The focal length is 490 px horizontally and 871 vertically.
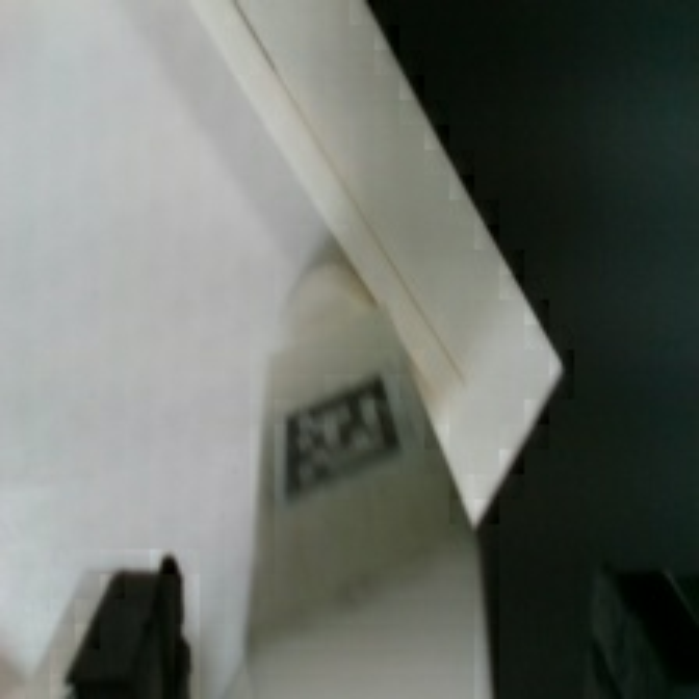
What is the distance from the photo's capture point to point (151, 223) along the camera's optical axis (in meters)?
0.14

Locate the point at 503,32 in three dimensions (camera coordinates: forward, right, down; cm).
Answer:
(14.9, 4.5, -5.3)

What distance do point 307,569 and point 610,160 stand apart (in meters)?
0.14

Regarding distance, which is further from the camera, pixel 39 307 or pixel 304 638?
pixel 39 307

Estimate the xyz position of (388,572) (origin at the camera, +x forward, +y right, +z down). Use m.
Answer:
(0.071, 0.005, 0.019)

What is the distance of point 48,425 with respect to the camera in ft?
0.50

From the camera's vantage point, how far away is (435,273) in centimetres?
13.3

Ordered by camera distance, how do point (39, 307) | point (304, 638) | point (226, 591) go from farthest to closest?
point (226, 591), point (39, 307), point (304, 638)

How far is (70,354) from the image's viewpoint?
14.8 centimetres

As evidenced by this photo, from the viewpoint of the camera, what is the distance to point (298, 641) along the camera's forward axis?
7.0 cm

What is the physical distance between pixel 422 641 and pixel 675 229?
0.487ft

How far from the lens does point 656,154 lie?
0.17 m

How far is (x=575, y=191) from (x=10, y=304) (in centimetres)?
17.4

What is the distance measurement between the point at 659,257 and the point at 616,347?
23 mm

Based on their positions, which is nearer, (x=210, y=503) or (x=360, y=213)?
(x=360, y=213)

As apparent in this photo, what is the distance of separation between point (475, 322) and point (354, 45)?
0.05 metres

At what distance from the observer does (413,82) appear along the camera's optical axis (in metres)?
0.15

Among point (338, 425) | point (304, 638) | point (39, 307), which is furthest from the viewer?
point (39, 307)

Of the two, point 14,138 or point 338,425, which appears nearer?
point 338,425

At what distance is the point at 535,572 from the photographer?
18.4 cm

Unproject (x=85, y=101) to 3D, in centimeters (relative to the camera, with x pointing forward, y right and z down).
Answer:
(13.6, -7.4, -3.8)

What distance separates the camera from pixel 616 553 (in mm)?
188
